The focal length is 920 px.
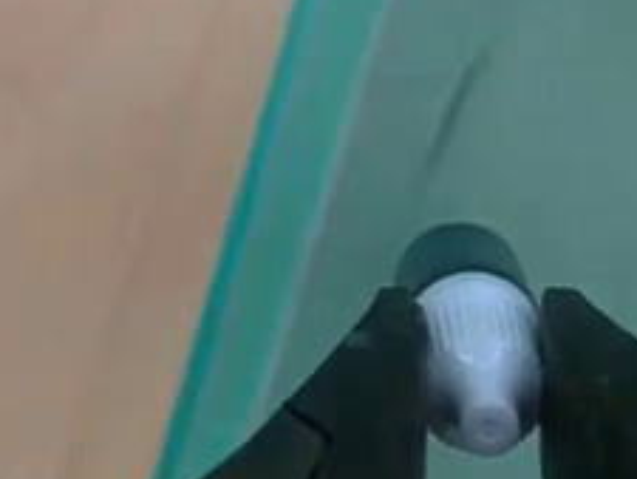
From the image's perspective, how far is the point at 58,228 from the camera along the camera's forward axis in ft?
0.509

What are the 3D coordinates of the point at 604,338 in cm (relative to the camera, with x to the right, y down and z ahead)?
(2.8, 1.0, 8.9)

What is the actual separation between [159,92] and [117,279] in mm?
32

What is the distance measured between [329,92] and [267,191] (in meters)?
0.019

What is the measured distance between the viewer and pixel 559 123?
15.3cm

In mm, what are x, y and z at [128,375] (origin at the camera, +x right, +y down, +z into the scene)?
(-31, 22, 156)

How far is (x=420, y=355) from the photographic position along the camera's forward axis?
0.300ft

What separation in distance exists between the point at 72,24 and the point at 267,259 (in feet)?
0.165

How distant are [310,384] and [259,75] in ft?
0.271

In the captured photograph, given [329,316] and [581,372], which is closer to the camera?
[581,372]

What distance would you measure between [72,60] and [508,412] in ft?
0.316

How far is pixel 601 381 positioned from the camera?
8.0cm

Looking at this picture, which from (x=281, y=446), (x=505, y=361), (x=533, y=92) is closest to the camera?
(x=281, y=446)

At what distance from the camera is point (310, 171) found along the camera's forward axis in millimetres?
154

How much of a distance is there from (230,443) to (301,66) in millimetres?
64

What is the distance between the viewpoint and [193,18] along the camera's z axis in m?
0.153

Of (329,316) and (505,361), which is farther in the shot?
(329,316)

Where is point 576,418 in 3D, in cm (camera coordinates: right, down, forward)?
(2.3, 1.6, 8.2)

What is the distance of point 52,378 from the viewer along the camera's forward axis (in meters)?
0.157

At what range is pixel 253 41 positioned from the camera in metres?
0.153

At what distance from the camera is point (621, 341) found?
0.088 meters

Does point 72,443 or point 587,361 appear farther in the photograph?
point 72,443

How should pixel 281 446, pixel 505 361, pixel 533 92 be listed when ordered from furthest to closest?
pixel 533 92
pixel 505 361
pixel 281 446
